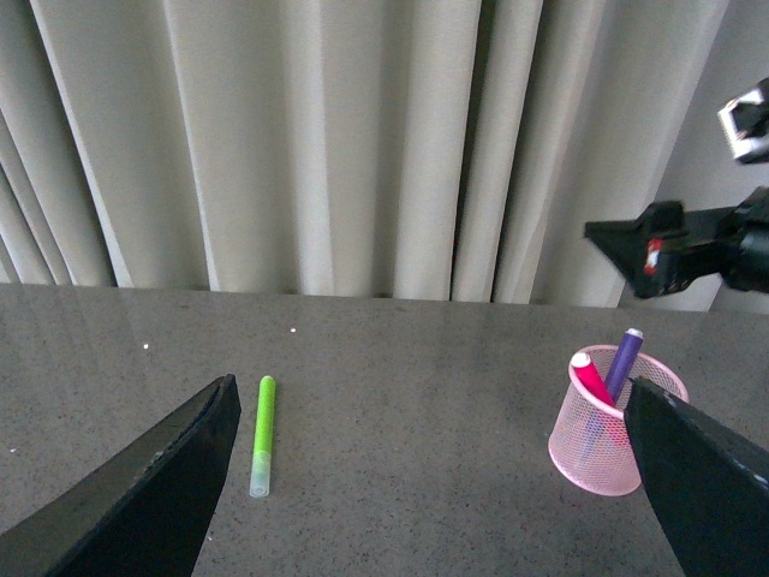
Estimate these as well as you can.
| lateral move to align with the green marker | Left: 121 mm |
| the purple pen distance from fingertips | 333 mm |
| the green marker forward offset from the gripper tips along the approach axis | 263 mm |
